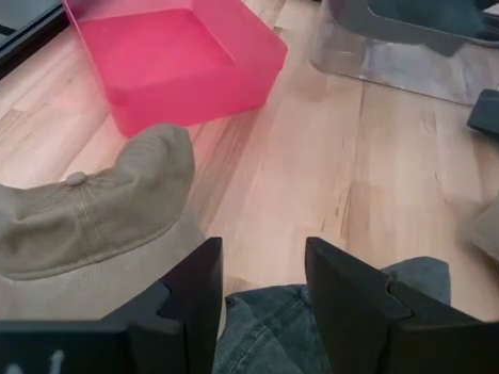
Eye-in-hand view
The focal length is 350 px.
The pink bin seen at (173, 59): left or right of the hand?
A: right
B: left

B

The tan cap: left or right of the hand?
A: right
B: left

B

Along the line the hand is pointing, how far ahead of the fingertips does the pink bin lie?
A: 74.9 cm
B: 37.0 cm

B

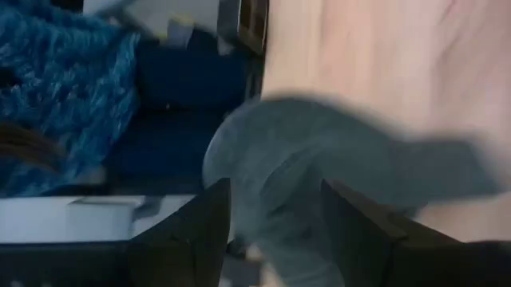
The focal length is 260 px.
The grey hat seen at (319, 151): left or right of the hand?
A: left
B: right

B

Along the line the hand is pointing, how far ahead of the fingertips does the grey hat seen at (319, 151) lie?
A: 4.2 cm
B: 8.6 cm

B

